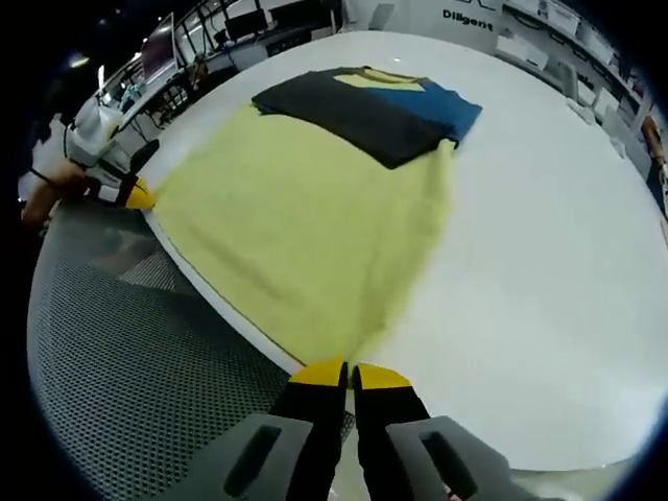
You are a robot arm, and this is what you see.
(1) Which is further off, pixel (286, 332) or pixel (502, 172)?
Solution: That's pixel (502, 172).
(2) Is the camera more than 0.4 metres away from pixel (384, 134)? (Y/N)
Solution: N
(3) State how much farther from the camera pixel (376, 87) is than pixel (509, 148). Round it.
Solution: The gap is 0.06 metres.
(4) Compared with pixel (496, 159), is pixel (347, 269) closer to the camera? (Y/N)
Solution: Y
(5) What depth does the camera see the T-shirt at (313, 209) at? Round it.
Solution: Its depth is about 0.18 metres.
